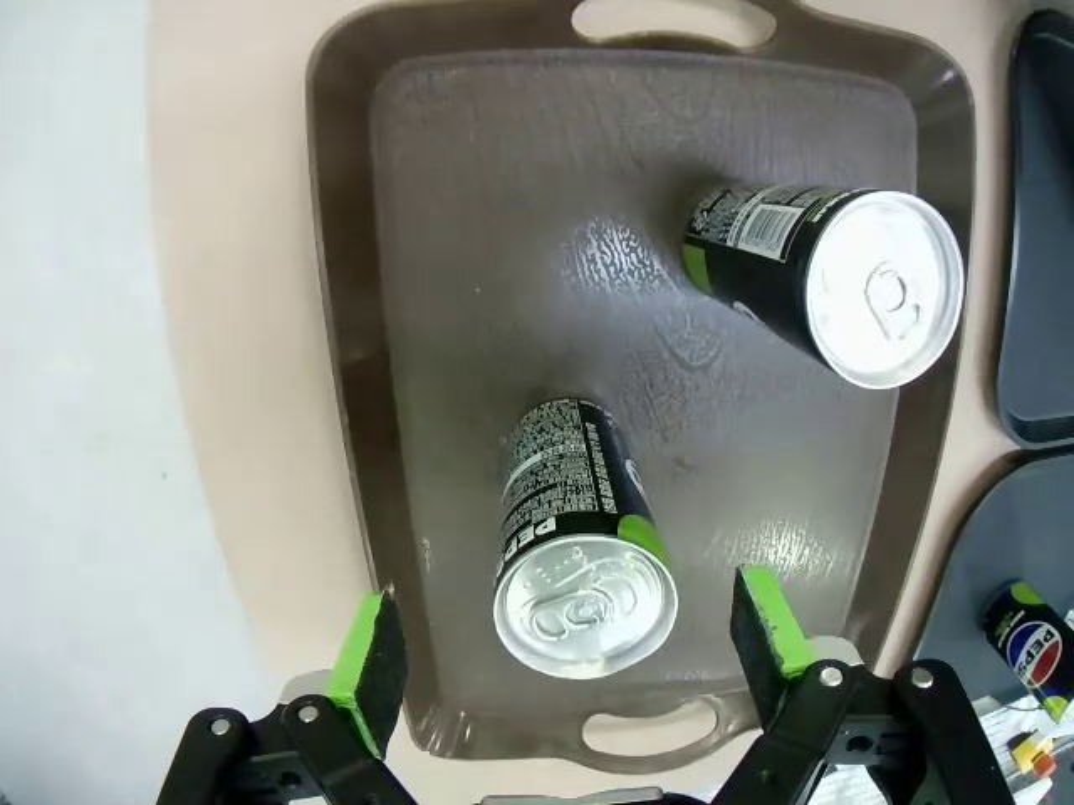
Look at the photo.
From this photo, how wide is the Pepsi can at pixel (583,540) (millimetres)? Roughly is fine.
48
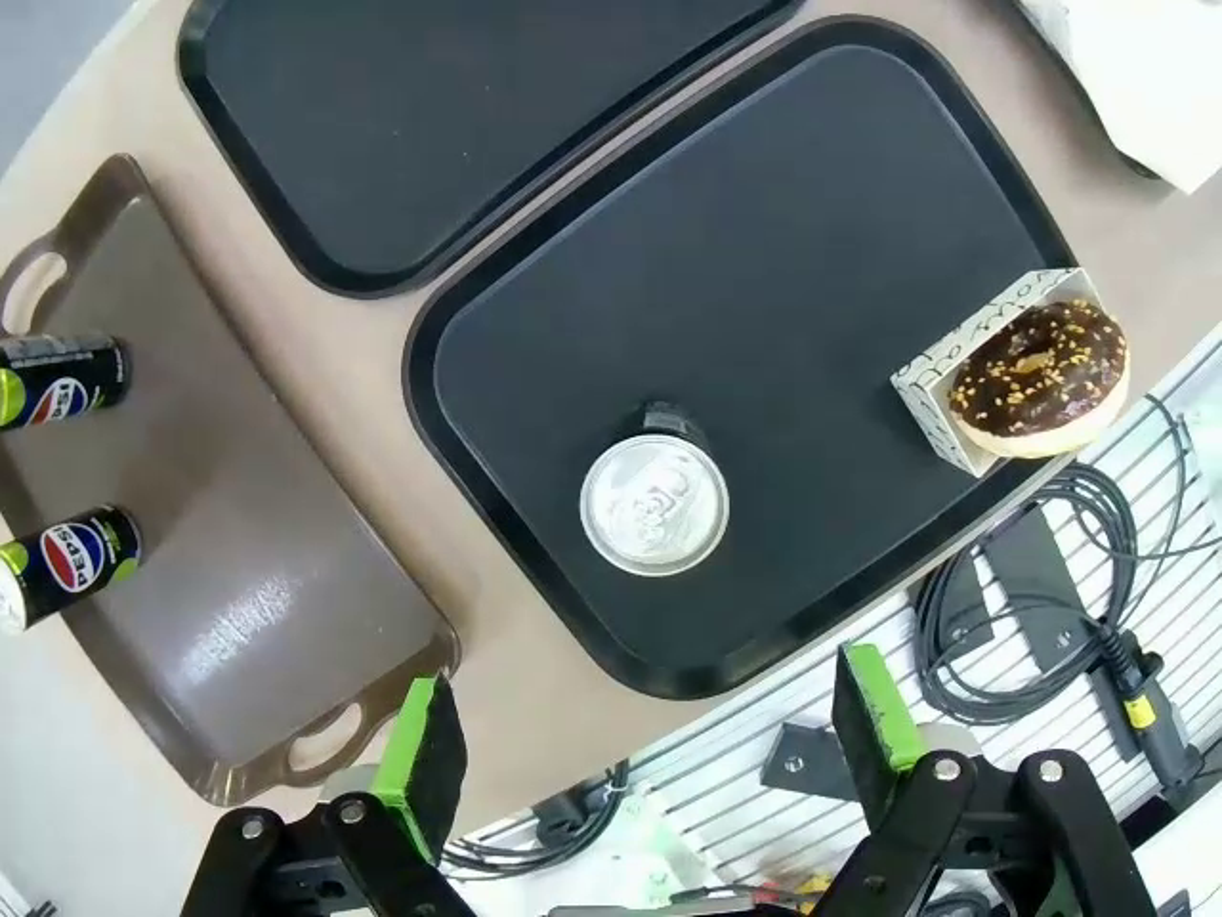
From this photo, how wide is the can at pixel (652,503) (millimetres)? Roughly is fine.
55
